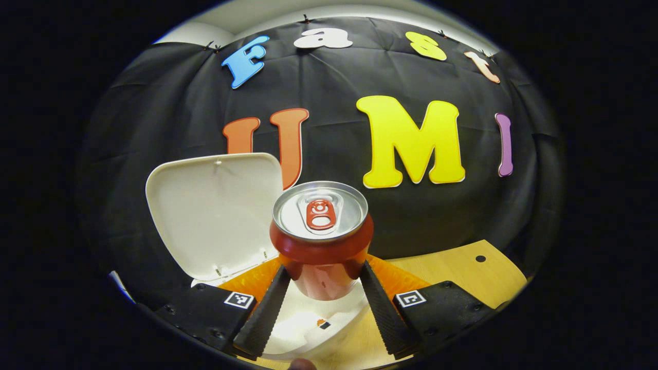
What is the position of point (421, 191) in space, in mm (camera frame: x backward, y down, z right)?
(-404, 8, 260)

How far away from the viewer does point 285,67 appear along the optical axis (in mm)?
399

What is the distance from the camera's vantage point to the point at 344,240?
84mm

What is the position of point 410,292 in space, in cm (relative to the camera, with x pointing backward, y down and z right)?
(-6.6, 6.6, 4.6)

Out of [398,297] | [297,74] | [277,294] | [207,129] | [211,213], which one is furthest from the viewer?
[207,129]

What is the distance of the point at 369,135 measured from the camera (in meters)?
0.402

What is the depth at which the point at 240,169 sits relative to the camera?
166mm

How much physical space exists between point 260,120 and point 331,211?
0.476 m

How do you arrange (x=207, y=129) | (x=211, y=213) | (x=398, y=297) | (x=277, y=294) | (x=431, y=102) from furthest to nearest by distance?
1. (x=207, y=129)
2. (x=431, y=102)
3. (x=211, y=213)
4. (x=277, y=294)
5. (x=398, y=297)

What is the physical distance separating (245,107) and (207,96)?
0.243 meters

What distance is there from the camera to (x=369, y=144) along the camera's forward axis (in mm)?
406

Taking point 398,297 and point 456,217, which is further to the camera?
point 456,217

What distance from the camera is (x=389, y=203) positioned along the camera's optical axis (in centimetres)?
42.3

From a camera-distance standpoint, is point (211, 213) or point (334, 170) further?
point (334, 170)

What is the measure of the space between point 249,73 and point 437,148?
69.4 centimetres

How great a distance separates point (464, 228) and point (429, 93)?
0.527 metres

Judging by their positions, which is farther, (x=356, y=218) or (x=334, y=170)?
(x=334, y=170)

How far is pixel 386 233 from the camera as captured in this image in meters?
0.443

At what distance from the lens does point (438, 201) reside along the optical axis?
1.319ft

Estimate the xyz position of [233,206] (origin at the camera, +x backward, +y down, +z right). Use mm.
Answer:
(-169, 24, -111)

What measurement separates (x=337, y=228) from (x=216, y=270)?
19.0 cm

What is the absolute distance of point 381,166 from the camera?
16.07 inches

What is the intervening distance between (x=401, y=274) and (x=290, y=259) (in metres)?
0.080
